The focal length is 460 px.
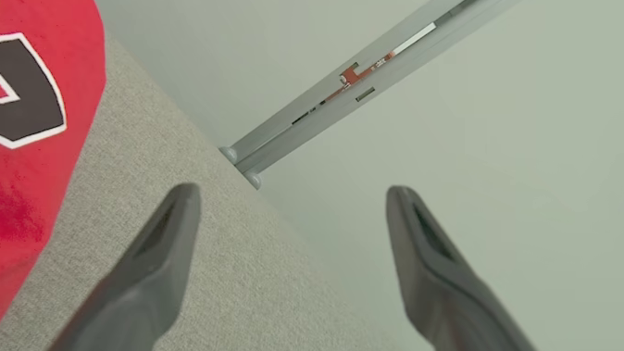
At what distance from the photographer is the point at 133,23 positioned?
0.670 meters

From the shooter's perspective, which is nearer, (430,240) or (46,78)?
(430,240)

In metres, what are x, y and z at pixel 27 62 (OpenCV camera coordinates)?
(-0.110, -0.044, 0.165)

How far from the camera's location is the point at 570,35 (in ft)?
2.329

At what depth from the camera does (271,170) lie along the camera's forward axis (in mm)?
810

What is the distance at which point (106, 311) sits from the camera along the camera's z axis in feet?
0.223

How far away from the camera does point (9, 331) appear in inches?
7.11

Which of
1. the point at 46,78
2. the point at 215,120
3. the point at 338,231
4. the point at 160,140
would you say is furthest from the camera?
the point at 338,231

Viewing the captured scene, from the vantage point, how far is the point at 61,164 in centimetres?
17.1

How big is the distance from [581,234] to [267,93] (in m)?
0.665

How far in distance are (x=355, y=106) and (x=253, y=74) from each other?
17.7 cm

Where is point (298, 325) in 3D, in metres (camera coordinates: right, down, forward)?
(-0.012, 0.129, 0.387)

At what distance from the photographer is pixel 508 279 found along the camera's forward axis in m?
0.954

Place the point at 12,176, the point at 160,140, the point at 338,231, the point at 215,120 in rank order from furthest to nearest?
the point at 338,231 > the point at 215,120 > the point at 160,140 > the point at 12,176

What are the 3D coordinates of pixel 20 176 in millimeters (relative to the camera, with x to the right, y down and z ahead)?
(-103, 0, 152)

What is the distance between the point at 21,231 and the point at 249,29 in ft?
1.926

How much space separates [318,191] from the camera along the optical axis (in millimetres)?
832

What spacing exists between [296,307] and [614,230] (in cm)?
77.1

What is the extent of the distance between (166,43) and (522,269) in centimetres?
80.5

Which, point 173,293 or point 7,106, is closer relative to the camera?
point 173,293

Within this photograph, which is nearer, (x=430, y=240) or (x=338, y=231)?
(x=430, y=240)

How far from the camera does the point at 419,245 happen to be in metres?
0.086

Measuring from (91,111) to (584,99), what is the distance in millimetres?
789
